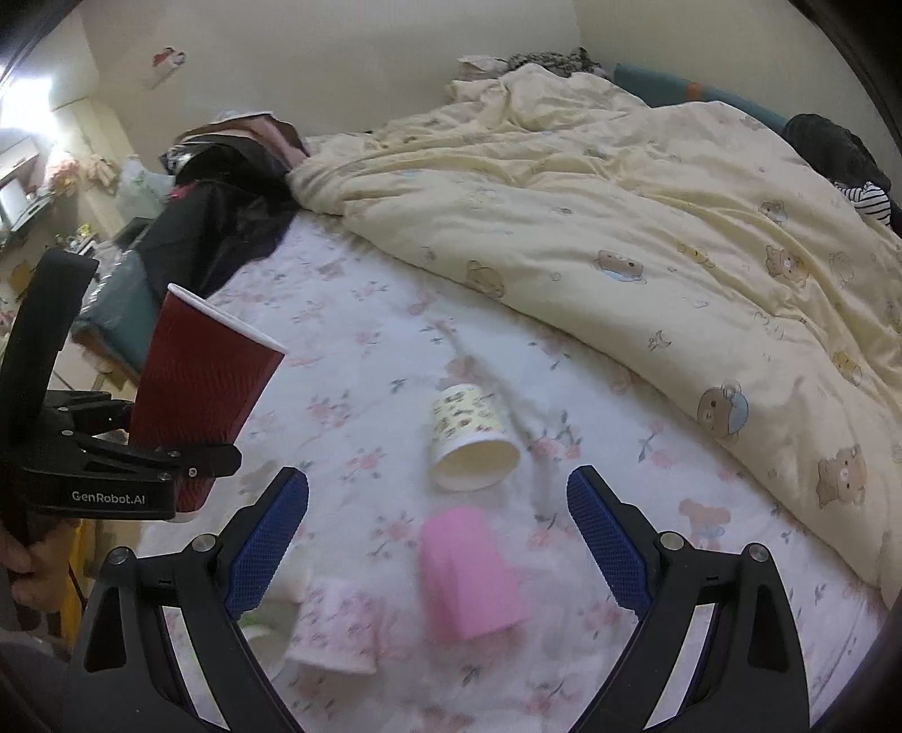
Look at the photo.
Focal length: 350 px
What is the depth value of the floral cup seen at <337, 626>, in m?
The floral cup seen at <337, 626> sits about 0.189 metres away.
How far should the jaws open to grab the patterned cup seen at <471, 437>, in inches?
It's about 2.6 inches across.
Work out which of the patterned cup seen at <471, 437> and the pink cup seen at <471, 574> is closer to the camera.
That would be the pink cup.
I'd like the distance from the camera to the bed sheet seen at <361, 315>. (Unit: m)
It's roughly 0.457 metres from the lens.
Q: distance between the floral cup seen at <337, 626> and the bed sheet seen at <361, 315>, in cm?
About 37.3 centimetres apart.
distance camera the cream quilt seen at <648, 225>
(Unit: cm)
33.8 centimetres, roughly.
